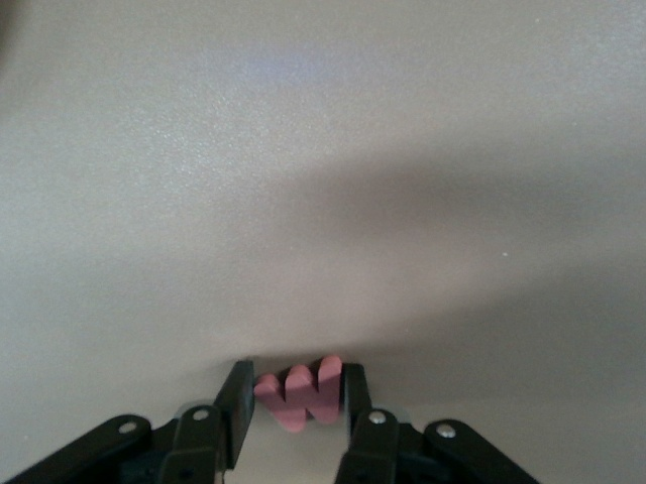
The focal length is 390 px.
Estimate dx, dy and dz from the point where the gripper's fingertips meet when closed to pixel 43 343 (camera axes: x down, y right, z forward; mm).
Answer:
(-17, -110, 3)

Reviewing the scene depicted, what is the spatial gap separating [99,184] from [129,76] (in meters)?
0.042

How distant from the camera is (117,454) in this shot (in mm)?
100

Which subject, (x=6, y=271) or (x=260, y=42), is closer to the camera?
(x=260, y=42)

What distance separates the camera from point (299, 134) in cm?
14.0

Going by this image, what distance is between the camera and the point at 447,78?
0.132m

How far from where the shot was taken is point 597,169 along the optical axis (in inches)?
5.23

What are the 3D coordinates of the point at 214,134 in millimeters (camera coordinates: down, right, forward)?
(-40, -41, 143)

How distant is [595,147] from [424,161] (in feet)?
0.188

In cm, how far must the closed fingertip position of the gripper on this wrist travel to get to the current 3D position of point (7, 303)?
12.9

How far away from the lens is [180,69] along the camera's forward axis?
14.0 centimetres

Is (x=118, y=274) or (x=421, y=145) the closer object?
(x=421, y=145)

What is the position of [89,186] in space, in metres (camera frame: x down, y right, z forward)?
(-0.023, -0.092, 0.151)

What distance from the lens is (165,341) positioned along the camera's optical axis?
6.32 inches

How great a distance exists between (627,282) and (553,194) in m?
0.043

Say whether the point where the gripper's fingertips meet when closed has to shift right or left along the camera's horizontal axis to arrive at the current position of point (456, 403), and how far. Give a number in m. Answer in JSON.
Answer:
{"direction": "right", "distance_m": 0.063}

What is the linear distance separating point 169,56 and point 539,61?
128mm

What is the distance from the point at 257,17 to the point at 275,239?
7.8cm

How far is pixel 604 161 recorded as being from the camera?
0.132 meters

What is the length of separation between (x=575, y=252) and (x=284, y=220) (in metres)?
0.106

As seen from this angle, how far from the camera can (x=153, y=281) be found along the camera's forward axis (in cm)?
15.6

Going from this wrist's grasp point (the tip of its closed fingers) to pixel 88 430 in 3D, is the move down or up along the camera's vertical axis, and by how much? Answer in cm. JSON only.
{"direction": "down", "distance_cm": 2.3}

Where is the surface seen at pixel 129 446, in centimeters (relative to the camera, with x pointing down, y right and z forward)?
(5.4, -5.2, 10.3)

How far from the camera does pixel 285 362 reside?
0.157 m
